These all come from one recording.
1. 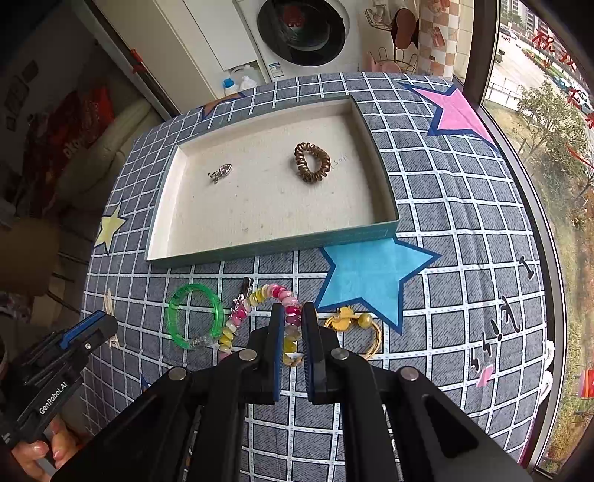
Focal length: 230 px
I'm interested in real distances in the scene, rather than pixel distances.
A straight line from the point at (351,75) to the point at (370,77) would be 3.5 centimetres long.
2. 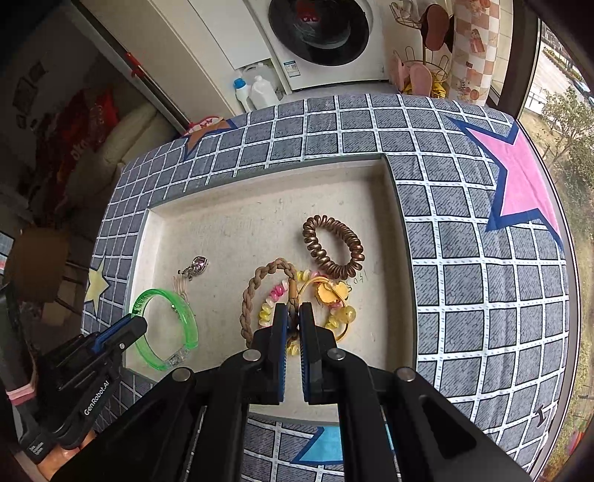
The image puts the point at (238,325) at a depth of 19.7 centimetres.
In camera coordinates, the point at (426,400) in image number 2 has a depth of 4.9 centimetres.
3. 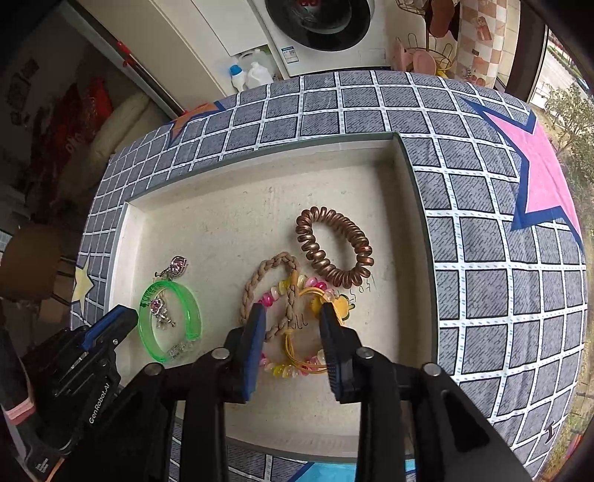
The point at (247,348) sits 8.2 centimetres from the camera.
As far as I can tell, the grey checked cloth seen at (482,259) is 12.0 centimetres from the camera.
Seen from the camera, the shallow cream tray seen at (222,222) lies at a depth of 19.3 centimetres.
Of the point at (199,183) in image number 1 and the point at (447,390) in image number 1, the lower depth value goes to the point at (447,390) in image number 1.
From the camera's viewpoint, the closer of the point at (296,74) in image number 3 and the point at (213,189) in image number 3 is the point at (213,189) in image number 3.
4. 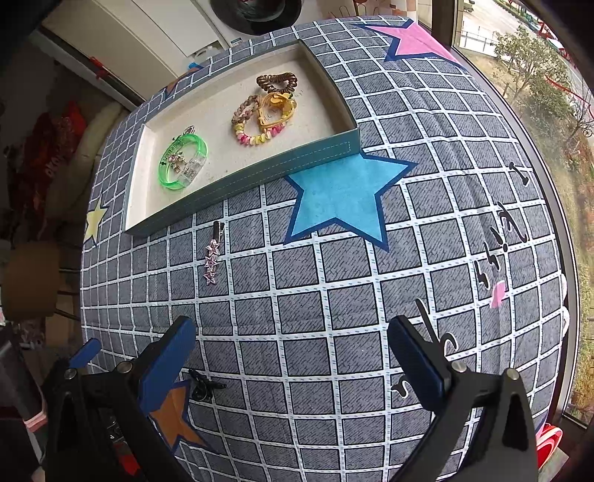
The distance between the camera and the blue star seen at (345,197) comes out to 19.1 centimetres.
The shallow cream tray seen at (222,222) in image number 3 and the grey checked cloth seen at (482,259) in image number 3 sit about 21.2 centimetres from each other.
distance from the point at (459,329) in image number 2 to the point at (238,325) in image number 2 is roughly 19.2 centimetres
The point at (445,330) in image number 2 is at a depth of 14.4 centimetres.
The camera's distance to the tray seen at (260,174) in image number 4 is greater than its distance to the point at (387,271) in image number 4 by 3.0 centimetres.
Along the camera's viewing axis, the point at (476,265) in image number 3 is 12.1 centimetres out.
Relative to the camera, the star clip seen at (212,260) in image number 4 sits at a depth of 21.3 centimetres.
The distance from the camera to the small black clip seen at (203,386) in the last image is 19.0 centimetres.
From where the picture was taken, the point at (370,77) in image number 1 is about 31.0 centimetres away.
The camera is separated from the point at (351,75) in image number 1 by 32.1 centimetres.
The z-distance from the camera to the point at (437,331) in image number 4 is 14.7 centimetres.
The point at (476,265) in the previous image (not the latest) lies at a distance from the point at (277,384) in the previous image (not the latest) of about 16.4 centimetres.
